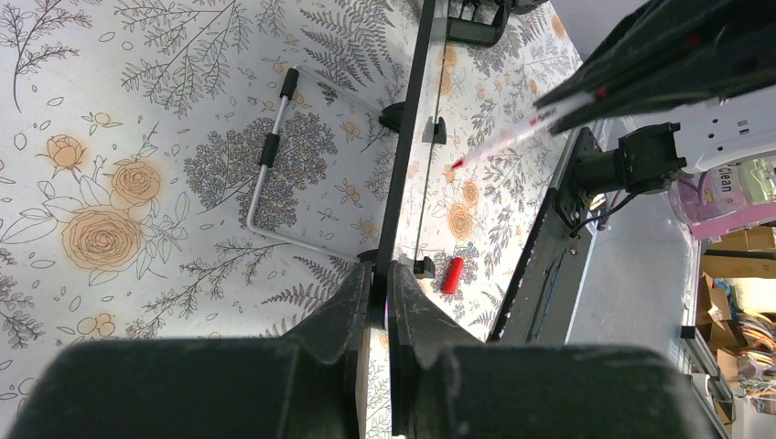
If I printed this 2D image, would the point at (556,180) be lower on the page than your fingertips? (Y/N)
N.

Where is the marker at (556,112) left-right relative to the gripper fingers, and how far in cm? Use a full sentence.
The TCP must translate sideways to align with the marker at (556,112), by 8.7 centimeters right.

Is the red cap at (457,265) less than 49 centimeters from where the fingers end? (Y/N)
Y

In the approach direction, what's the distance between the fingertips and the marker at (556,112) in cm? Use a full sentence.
For the fingertips to be even with the marker at (556,112), the arm must advance 9.0 centimeters.

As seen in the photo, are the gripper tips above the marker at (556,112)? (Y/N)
N.

